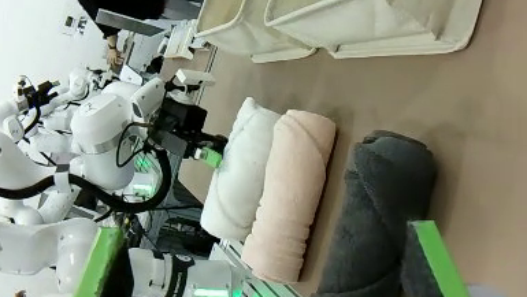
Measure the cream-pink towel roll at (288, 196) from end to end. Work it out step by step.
True size ~ 21.2 cm
Opposite edges: (267, 278), (310, 112)
Apparent size = sqrt((310 - 267)**2 + (278 - 112)**2) = 171 px
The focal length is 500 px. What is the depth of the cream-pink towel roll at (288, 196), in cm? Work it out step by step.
Depth = focal length * true size / apparent size = 500 * 21.2 / 171 = 62.0 cm
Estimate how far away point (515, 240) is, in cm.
34.6
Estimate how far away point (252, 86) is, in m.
0.984
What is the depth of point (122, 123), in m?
0.811
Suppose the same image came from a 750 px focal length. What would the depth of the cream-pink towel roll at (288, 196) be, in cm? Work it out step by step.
Depth = focal length * true size / apparent size = 750 * 21.2 / 171 = 93.0 cm
